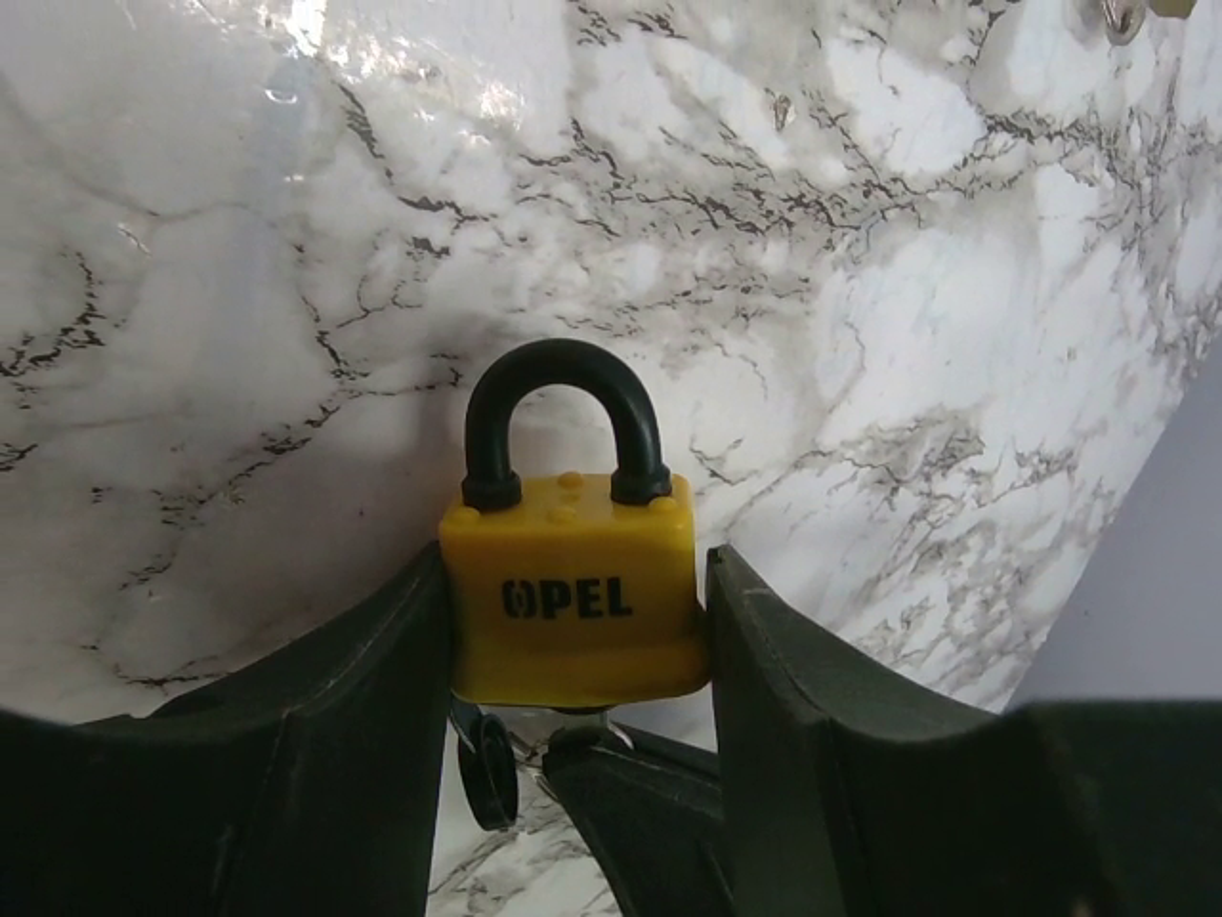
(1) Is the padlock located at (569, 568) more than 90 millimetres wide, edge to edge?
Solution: No.
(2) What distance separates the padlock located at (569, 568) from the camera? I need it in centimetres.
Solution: 12.3 centimetres.
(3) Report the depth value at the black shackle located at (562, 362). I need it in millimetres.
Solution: 122 millimetres.
